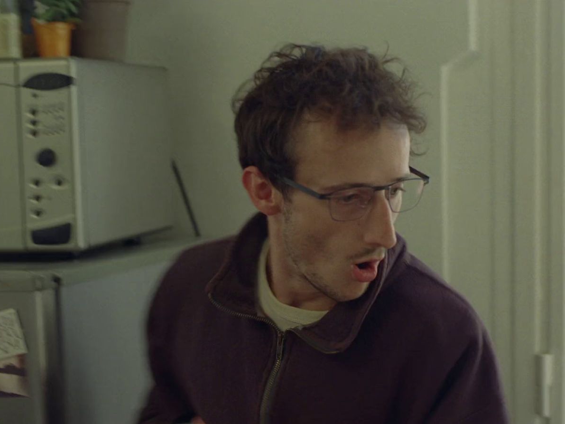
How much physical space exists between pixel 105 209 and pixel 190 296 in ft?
0.94

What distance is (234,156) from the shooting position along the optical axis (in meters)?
1.79

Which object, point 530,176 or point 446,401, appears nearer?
point 446,401

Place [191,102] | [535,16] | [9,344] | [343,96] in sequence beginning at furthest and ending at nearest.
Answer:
[191,102] > [535,16] > [9,344] > [343,96]

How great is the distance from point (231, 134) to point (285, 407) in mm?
801

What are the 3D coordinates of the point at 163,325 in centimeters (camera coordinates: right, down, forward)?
(-19, 19, 134)

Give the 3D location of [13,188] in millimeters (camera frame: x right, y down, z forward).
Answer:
(-462, -41, 1406)

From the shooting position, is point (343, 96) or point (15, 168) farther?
point (15, 168)

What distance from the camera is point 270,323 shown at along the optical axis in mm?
1168

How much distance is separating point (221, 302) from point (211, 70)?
738mm

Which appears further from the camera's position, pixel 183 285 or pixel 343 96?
pixel 183 285

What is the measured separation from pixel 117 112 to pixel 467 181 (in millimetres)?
695

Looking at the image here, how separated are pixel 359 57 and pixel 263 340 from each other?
429 mm

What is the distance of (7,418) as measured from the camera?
50.1 inches

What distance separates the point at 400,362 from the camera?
110cm

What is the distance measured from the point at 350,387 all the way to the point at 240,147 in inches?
15.3

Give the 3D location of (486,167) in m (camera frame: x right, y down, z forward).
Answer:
(0.40, -0.09, 1.59)

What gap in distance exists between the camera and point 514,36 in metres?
1.55

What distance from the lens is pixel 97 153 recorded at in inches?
57.6

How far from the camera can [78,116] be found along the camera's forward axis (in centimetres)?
140

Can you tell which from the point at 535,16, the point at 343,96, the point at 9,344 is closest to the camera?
the point at 343,96

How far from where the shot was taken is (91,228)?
4.71 ft

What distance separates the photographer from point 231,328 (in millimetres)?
1226
